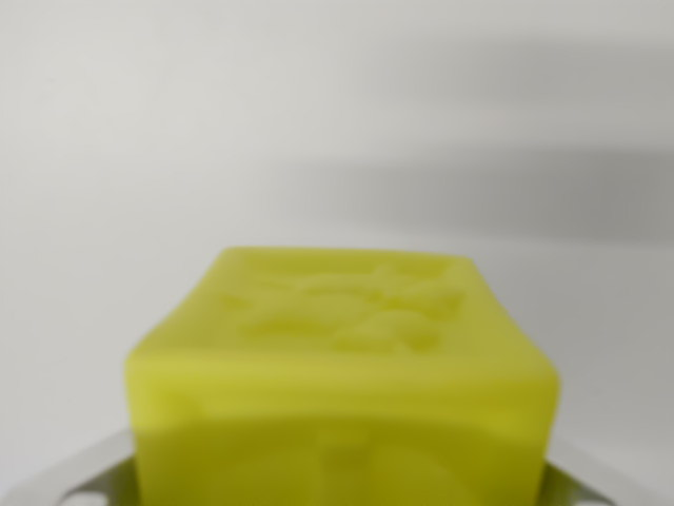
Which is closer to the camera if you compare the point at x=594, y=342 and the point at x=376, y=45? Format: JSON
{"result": "point at x=376, y=45"}
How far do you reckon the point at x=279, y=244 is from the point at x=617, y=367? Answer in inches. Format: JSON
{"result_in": 10.2}
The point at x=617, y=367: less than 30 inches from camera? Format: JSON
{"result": true}
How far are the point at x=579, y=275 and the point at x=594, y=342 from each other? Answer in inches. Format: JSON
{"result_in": 2.1}
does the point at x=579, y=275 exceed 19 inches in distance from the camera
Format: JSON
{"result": false}
